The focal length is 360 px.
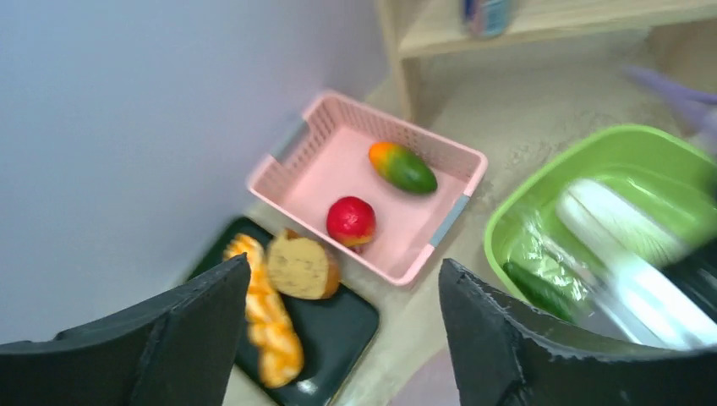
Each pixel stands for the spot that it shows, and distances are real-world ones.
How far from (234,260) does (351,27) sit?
534 millimetres

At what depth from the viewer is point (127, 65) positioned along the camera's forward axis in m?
0.388

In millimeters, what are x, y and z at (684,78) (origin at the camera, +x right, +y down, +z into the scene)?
(453, -181, 508)

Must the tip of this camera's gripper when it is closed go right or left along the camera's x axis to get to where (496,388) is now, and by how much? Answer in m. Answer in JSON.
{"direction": "right", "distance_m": 0.041}

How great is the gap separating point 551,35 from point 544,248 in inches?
10.37

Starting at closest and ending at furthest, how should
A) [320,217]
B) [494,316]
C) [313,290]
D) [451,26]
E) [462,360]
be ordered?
[494,316], [462,360], [451,26], [313,290], [320,217]

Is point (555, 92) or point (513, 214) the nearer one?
point (513, 214)

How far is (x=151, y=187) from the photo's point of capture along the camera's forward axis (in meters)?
0.487

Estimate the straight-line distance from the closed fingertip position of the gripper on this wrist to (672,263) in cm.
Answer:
24.1

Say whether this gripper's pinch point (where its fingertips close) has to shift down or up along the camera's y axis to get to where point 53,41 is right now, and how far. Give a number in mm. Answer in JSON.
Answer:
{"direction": "up", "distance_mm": 178}

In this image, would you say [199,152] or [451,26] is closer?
[451,26]

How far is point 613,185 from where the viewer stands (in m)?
0.501

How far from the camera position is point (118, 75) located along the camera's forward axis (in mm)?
388

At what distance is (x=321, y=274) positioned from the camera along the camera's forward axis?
1.635 ft

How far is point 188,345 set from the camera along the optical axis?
0.311 ft

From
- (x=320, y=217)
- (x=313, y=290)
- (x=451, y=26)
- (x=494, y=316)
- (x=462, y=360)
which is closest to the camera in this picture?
(x=494, y=316)

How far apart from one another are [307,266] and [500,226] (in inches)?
10.37

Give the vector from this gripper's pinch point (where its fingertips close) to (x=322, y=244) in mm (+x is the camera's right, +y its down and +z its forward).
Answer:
(-57, 34, 418)

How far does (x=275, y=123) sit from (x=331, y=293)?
0.916 feet

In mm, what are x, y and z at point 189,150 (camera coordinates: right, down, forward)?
(-239, -77, 495)

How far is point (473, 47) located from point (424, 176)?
18.3 cm

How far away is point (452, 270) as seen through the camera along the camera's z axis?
0.132 m

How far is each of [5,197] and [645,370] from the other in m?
0.531

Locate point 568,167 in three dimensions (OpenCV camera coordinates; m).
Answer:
(0.266, -0.050, 0.469)

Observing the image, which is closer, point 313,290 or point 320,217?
point 313,290

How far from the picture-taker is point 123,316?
0.282 ft

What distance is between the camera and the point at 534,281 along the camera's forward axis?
1.481ft
